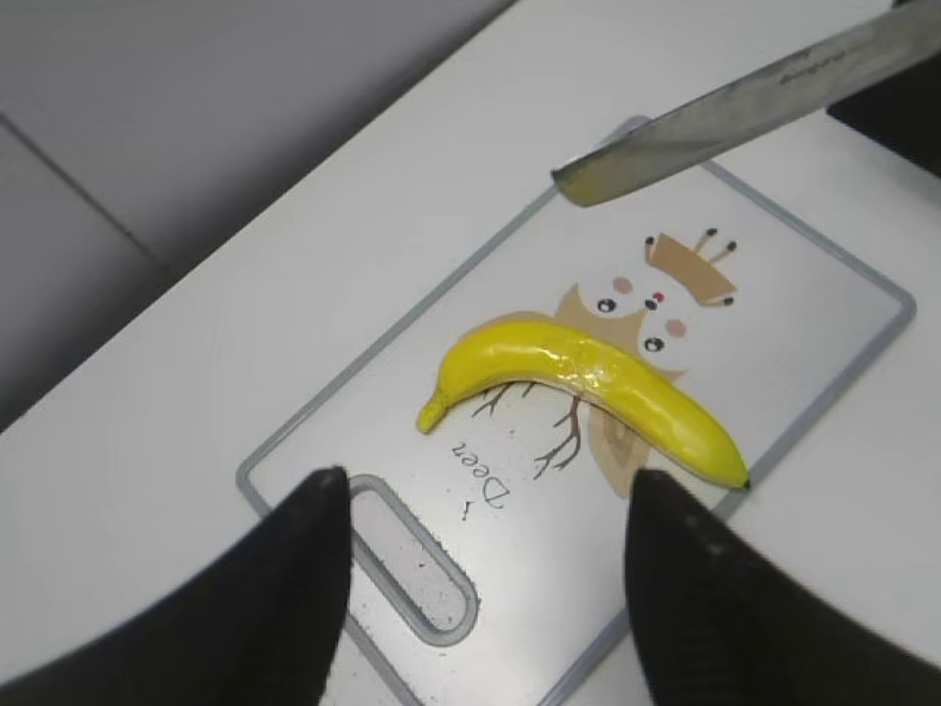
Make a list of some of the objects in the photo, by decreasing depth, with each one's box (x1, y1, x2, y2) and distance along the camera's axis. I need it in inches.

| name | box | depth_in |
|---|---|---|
| white cutting board | [238, 165, 915, 705] | 16.2 |
| yellow banana | [418, 321, 748, 487] | 15.3 |

